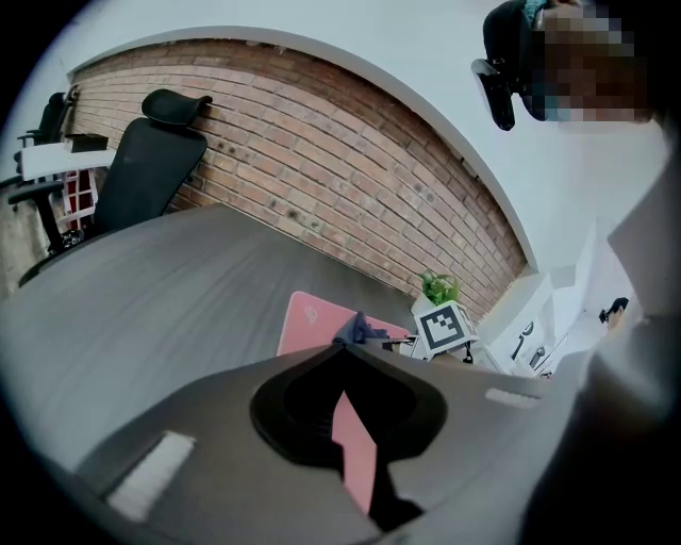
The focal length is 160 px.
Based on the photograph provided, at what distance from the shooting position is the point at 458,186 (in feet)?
1.92

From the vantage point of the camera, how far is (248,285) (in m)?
0.30

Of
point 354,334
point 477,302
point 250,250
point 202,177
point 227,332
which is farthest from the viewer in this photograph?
point 477,302

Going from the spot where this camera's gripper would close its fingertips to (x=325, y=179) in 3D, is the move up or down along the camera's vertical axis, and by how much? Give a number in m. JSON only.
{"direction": "up", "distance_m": 0.386}

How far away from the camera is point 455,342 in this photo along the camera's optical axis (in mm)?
172

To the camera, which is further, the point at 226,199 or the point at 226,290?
the point at 226,199

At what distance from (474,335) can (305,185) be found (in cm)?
64.3

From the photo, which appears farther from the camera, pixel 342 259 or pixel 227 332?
pixel 342 259

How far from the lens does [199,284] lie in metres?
0.23

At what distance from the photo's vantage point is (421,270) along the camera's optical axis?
758 millimetres

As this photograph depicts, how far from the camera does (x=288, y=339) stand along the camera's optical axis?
25.3 centimetres

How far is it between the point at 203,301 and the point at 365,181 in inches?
24.13

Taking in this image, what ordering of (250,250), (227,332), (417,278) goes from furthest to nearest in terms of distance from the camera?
(417,278)
(250,250)
(227,332)

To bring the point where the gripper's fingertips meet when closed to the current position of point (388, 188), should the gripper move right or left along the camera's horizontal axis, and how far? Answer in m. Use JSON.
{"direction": "right", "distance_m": 0.177}

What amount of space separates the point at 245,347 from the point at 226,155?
0.69 m

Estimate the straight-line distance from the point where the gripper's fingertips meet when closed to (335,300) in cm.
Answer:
32.4

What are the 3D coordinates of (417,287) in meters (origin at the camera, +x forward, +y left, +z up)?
(0.802, -0.401, -0.106)

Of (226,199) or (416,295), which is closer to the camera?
(226,199)

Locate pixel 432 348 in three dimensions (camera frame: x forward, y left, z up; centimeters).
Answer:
(18.5, -12.1, -10.8)

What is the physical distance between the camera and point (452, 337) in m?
0.18

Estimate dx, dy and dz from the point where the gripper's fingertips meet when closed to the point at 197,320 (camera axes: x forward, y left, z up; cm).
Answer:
(7.1, 22.0, -2.4)

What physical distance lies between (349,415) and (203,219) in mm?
591

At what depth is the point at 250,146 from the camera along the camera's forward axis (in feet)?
1.54

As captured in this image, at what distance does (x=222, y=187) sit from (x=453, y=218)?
3.349 ft

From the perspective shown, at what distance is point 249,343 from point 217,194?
25.45 inches

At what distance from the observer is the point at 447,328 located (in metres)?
0.19

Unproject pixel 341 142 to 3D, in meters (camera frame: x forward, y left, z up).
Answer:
(0.498, 0.004, 0.461)
